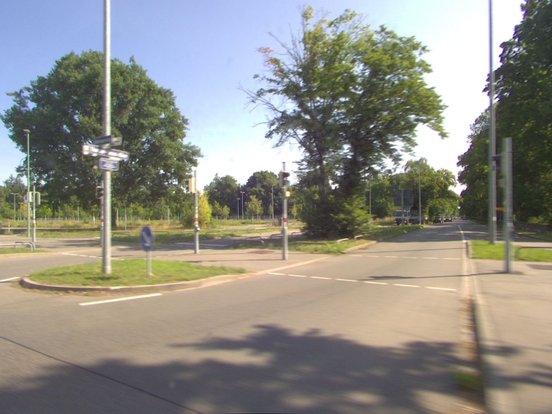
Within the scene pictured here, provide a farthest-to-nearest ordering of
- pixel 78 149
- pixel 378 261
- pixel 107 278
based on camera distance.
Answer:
pixel 78 149 > pixel 378 261 > pixel 107 278

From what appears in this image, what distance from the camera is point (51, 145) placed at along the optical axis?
37.5 metres

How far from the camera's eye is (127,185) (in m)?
42.2

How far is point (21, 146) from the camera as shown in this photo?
41187 millimetres

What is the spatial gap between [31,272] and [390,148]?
20673 mm

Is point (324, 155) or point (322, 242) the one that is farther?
point (324, 155)

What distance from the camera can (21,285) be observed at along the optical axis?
7.18m

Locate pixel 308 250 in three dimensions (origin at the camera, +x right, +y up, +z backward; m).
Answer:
(1.49, -1.91, -15.54)

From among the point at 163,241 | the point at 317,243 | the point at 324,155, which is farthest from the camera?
the point at 324,155

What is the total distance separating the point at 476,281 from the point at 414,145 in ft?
47.7

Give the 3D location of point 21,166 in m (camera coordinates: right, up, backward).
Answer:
(-27.26, 4.23, -35.11)

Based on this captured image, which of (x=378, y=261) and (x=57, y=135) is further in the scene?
(x=57, y=135)

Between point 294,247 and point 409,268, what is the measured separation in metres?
6.99

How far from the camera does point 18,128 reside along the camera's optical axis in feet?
109

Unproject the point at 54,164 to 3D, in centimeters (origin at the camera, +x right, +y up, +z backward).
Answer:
(-2353, 438, -3495)

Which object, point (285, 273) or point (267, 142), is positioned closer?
point (285, 273)

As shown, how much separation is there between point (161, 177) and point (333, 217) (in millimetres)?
24990

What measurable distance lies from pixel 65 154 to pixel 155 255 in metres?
25.3

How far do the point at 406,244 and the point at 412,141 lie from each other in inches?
241

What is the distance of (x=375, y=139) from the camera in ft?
69.3

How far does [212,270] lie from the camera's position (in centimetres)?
891

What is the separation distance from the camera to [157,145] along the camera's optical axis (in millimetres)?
38494

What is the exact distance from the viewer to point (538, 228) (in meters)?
31.8
